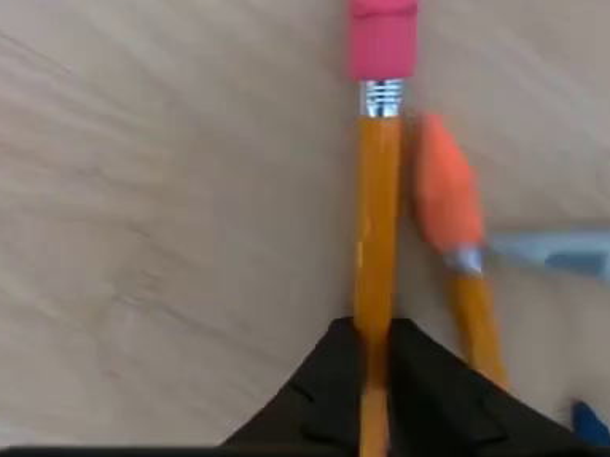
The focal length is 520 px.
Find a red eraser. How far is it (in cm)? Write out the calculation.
Location: (376, 11)
Edges: (351, 20), (416, 20)
Size in the image = 416 − 351 = 65 px
Physical size ≈ 1.1 cm
Depth = focal length × physical size / size in the image = 520 × 1.1 / 65 = 8.8 cm
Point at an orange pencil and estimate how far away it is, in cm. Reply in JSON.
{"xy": [445, 179], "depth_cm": 9.2}
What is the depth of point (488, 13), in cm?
8.9
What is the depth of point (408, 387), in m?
0.078
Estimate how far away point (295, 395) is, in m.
0.071
